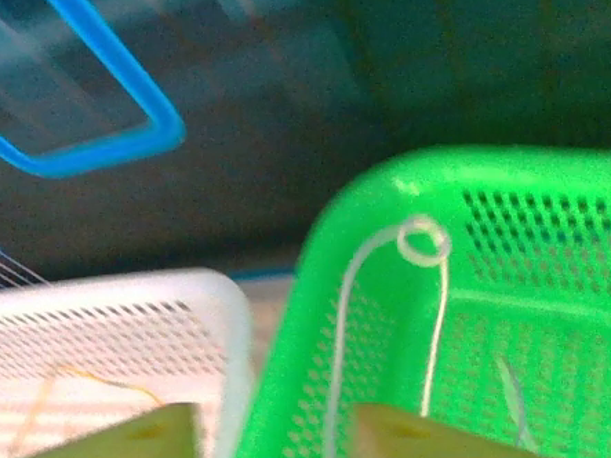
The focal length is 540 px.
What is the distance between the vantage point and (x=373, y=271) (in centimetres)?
28.6

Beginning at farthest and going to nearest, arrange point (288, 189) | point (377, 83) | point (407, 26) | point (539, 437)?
1. point (288, 189)
2. point (539, 437)
3. point (377, 83)
4. point (407, 26)

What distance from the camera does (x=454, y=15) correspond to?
0.228 meters

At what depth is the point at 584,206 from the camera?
10.22 inches

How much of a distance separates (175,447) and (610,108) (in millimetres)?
269

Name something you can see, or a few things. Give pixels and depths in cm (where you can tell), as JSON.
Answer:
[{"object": "white cord", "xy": [339, 352]}, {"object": "green basket", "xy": [279, 351], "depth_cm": 24.8}]

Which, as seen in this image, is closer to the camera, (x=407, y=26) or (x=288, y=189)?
(x=407, y=26)

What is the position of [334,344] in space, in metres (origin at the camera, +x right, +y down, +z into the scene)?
(0.014, 0.056, 0.266)

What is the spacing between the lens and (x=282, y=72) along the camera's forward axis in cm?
25.9

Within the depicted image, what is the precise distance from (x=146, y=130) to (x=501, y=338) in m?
0.234

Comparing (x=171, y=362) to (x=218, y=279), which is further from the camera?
(x=171, y=362)

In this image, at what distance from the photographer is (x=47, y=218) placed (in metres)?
0.389

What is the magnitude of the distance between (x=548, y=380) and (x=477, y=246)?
0.262ft

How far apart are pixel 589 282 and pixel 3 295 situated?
0.362 metres

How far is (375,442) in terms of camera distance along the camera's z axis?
76mm

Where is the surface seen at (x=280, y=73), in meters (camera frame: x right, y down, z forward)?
(-0.012, -0.075, 0.260)

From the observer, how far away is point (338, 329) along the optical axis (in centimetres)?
26.1

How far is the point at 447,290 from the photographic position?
330 mm
